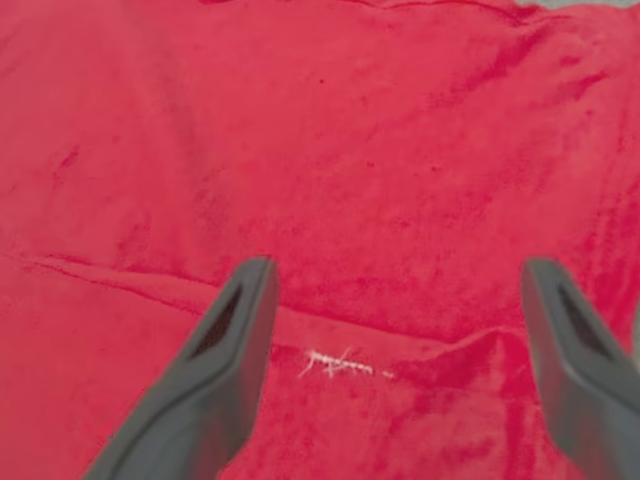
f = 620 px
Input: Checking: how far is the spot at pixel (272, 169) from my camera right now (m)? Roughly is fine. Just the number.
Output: 0.24
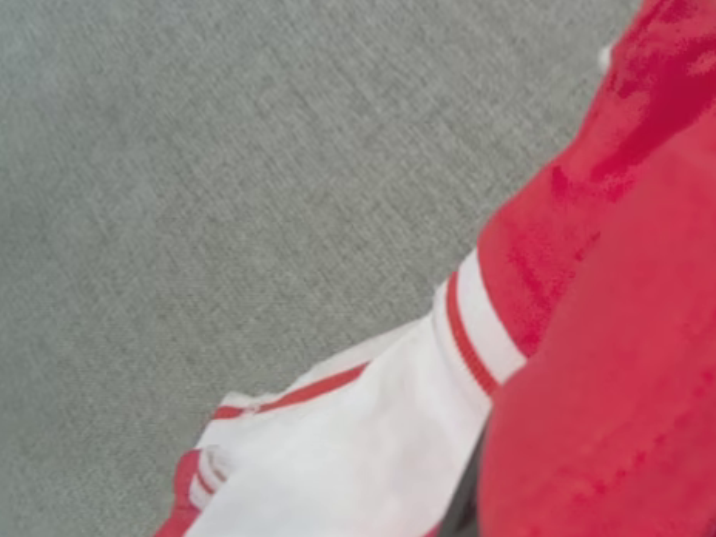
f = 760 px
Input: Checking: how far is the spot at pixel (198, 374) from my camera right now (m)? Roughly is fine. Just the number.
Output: 0.20
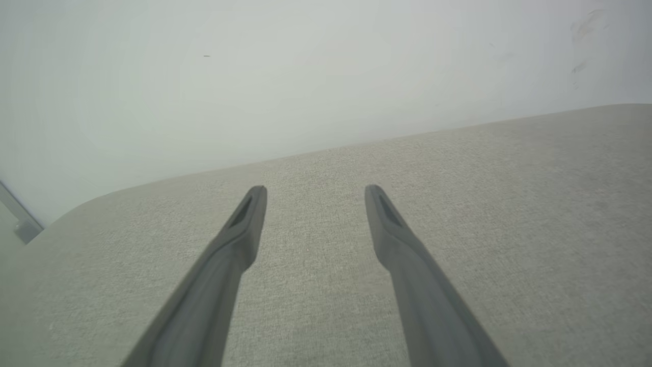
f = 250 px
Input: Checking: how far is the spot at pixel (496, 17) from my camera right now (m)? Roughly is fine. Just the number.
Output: 0.51
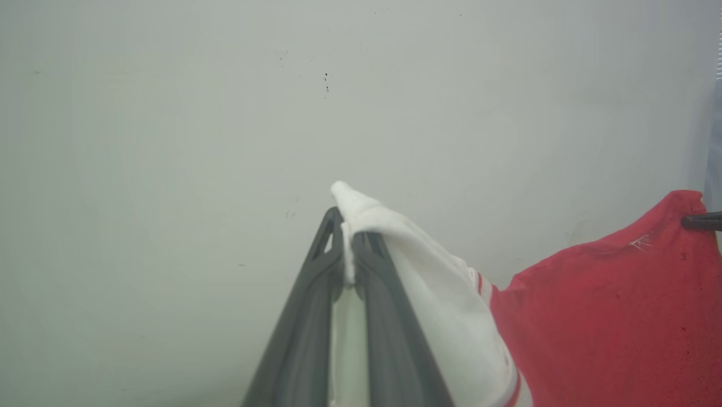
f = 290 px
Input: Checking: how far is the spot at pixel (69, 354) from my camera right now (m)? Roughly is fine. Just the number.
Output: 0.55
